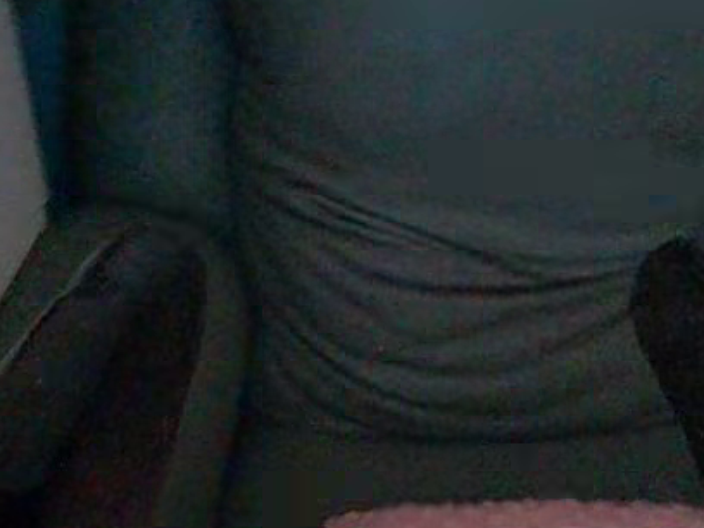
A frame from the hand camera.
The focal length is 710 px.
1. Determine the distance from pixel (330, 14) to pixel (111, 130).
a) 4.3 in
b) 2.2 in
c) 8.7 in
c
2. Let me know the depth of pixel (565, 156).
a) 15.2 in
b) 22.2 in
b
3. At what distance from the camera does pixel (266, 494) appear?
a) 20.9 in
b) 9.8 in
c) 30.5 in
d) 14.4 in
a
